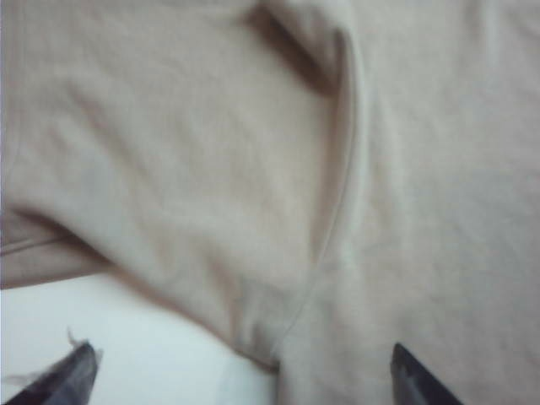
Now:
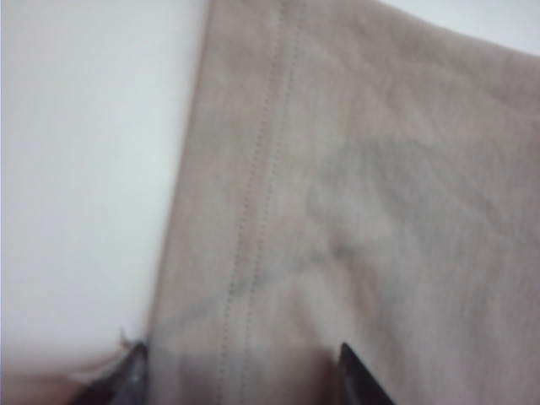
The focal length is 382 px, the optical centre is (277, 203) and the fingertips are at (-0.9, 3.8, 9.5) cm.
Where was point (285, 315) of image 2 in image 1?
[44, 136]
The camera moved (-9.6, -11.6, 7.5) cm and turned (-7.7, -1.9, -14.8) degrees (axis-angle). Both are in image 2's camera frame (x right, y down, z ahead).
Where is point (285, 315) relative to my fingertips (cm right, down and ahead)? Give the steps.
In image 1: (44, 136)
Lens distortion: small
Without the rotation = (44, 136) rotated by (7.7, 1.9, 14.8) degrees = (83, 26)
Parallax in y = 26 - 315 = -289 px
Pixels from centre = 26 - 203 = -177 px
Depth = (focal length · move down - pixels from centre · move ahead) / parallax = (382 · (-11.6) - (-177) · 7.5) / (-289) = (-4431.2 - (-1327.5)) / (-289) = -3103.7 / (-289) = 10.7 cm
Right of the camera = (x - centre x) · depth / focal length = (285 - 277) · 10.7 / 382 = 0.2 cm
Down from the camera = (y - centre y) · depth / focal length = (315 - 203) · 10.7 / 382 = 3.1 cm
Offset = (right, down, depth) - fingertips = (0.2, 3.1, 10.7) - (-0.9, 3.8, 9.5) = (1.1, -0.7, 1.2) cm
Between the fingers? maybe
